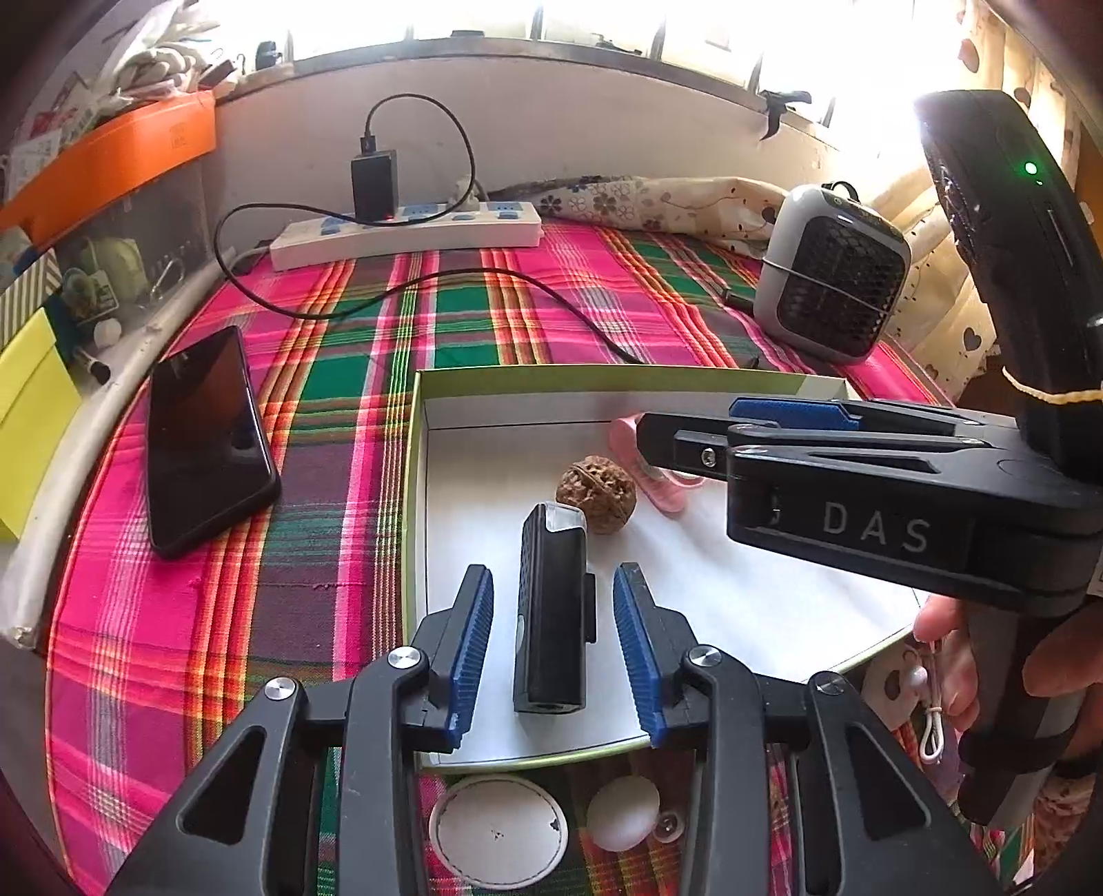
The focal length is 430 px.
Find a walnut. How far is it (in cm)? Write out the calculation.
Location: (595, 486)
Edge pixels: (571, 467), (627, 519)
Apparent size = √((627 − 571)² + (519 − 467)²) = 76 px
Physical size ≈ 2.9 cm
Depth = focal length × physical size ÷ apparent size = 430 × 2.9 ÷ 76 = 16.4 cm
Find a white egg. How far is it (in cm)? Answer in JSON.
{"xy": [622, 813], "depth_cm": 8.6}
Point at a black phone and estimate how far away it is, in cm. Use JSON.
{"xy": [212, 474], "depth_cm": 15.1}
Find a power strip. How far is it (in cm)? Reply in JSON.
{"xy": [500, 225], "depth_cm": 32.8}
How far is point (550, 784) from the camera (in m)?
0.11
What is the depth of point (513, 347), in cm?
24.0
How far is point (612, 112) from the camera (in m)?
0.35
